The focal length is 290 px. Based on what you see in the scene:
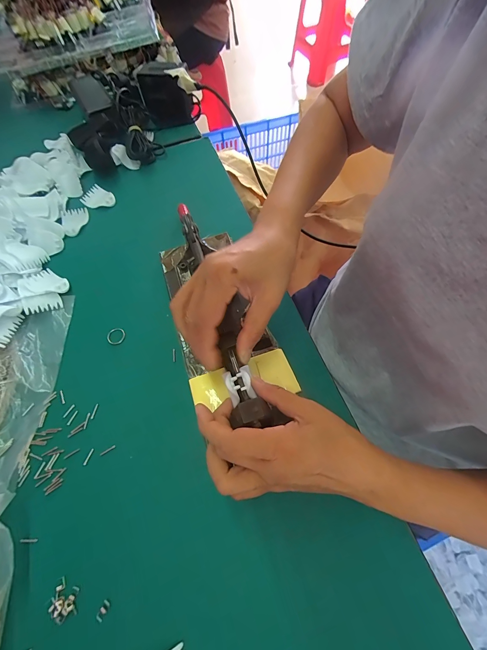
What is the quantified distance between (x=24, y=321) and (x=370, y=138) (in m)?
0.446

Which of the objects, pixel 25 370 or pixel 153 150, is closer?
pixel 25 370

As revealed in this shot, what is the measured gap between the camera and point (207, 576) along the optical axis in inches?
10.12

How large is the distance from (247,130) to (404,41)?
1.029 m

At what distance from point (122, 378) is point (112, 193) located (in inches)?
11.57

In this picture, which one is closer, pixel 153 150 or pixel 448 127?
pixel 448 127

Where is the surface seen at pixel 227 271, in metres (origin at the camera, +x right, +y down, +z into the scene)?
(-0.013, -0.042, 0.231)

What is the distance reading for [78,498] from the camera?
0.274 m

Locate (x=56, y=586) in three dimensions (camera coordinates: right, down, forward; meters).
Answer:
(-0.157, 0.220, 0.244)

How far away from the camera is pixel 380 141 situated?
306mm

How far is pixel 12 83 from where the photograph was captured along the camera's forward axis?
546 millimetres

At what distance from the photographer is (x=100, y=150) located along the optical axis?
43.7cm

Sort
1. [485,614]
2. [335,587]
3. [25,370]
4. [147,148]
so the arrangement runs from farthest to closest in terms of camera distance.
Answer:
[485,614], [147,148], [25,370], [335,587]

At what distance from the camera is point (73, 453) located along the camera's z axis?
0.952ft

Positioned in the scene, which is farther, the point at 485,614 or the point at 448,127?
the point at 485,614

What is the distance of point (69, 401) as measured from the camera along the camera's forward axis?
312 mm

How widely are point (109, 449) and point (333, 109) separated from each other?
434mm

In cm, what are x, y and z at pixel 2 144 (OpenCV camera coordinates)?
(-49.3, -37.0, 59.5)

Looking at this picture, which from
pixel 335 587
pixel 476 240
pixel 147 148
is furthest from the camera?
pixel 147 148

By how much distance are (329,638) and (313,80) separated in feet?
8.340

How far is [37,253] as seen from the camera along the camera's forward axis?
0.393 metres

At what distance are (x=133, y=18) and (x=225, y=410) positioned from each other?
81.3cm

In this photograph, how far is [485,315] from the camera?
182 millimetres
